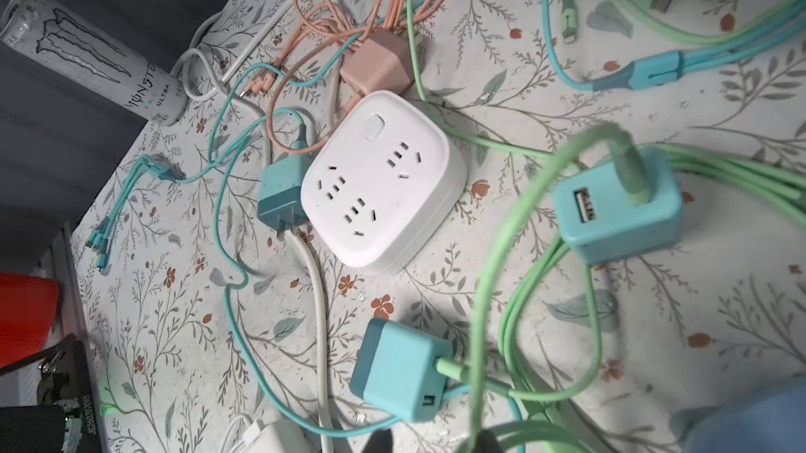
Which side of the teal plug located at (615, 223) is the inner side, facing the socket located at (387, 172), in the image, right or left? Left
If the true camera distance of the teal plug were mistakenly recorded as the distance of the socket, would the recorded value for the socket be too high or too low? Too low
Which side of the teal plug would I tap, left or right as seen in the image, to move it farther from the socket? Left
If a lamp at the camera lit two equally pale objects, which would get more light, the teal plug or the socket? The teal plug
